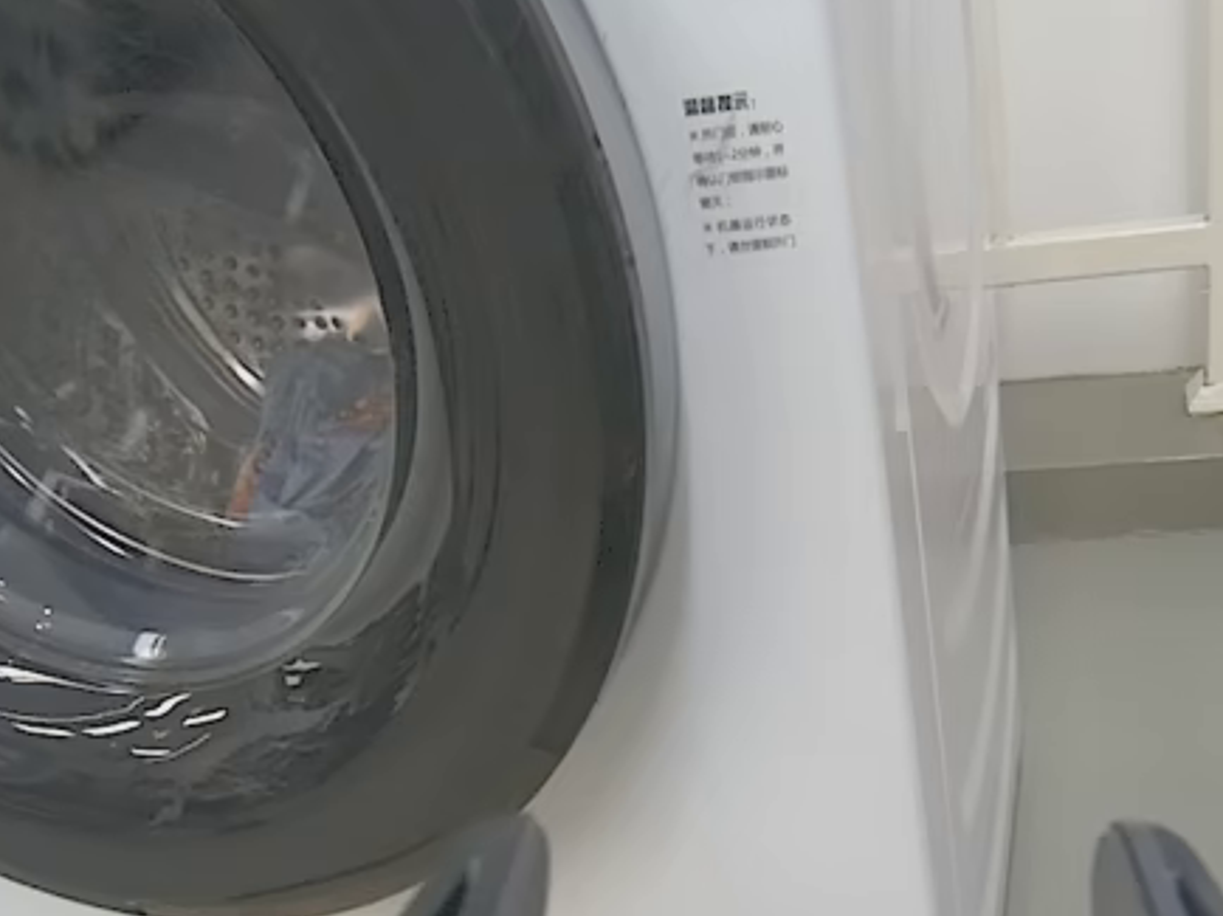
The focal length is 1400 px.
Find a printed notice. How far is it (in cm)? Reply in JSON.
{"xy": [734, 136], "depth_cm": 39.9}
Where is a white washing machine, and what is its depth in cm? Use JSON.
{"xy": [159, 74], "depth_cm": 48.5}
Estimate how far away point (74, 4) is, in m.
0.472
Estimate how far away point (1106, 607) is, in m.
1.134
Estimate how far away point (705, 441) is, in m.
0.450
